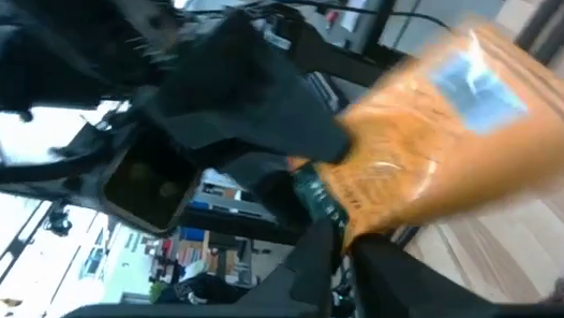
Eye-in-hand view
What is the depth value of the point at [552, 91]? I need it in inches. Tell me briefly.

Looks like 3.4 inches.

Could you estimate how far the point at [362, 167] is from the camera? I need it in inches. Tell me briefly.

I'd estimate 4.3 inches.

The point at [461, 239] vs the point at [146, 80], which is nearer the lens? Tell me briefly.

I'd say the point at [146, 80].

Would the point at [555, 52] be farther from the viewpoint than the point at [276, 168]? (Y/N)

Y

Estimate how far from the lens the point at [245, 78] is. I need it in inches. Tell me briefly.

6.0 inches, roughly.

